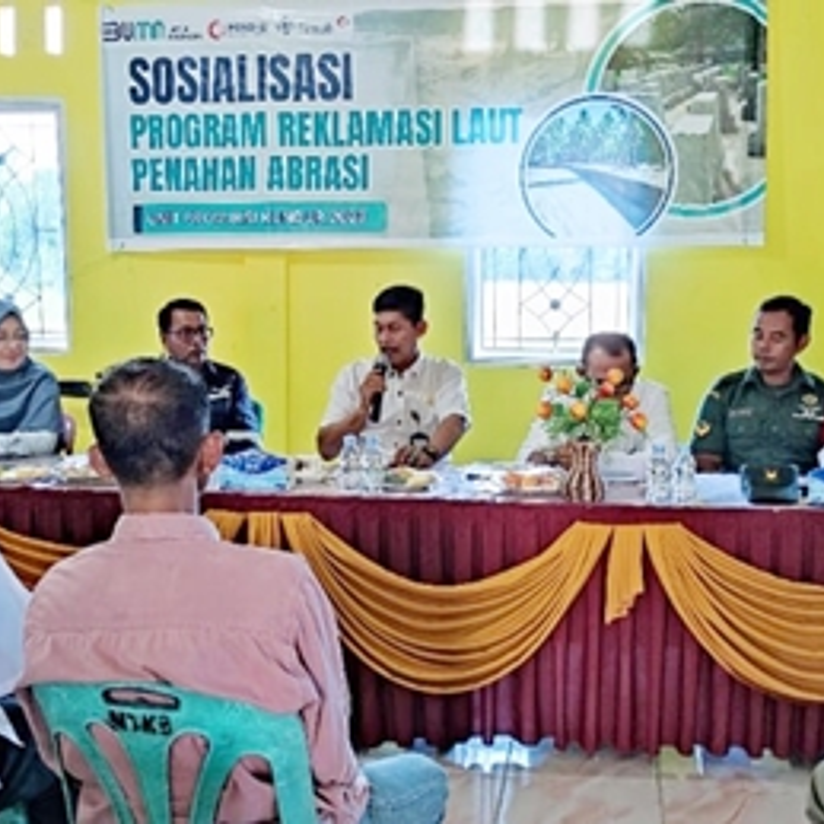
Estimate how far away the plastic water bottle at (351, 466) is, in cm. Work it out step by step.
Opposite edges: (353, 434), (349, 491)
Actual size ≈ 14.7 cm
Size in pixels = √((353 - 349)² + (491 - 434)²) = 57 px
Focal length ≈ 1390 px
Distance from the camera = focal length × actual size / size in pixels = 1390 × 14.7 / 57 = 358.5 cm
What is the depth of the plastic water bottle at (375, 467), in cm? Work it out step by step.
Opposite edges: (375, 435), (375, 491)
Actual size ≈ 14.6 cm
Size in pixels = 491 - 435 = 56 px
Distance from the camera = focal length × actual size / size in pixels = 1390 × 14.6 / 56 = 362.4 cm
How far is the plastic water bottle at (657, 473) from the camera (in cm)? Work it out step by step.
Opposite edges: (662, 442), (656, 503)
Actual size ≈ 15.3 cm
Size in pixels = √((662 - 656)² + (503 - 442)²) = 61 px
Distance from the camera = focal length × actual size / size in pixels = 1390 × 15.3 / 61 = 348.6 cm
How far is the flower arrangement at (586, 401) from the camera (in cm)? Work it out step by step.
Opposite edges: (536, 414), (647, 414)
Actual size ≈ 26.8 cm
Size in pixels = 647 - 536 = 111 px
Distance from the camera = focal length × actual size / size in pixels = 1390 × 26.8 / 111 = 335.6 cm
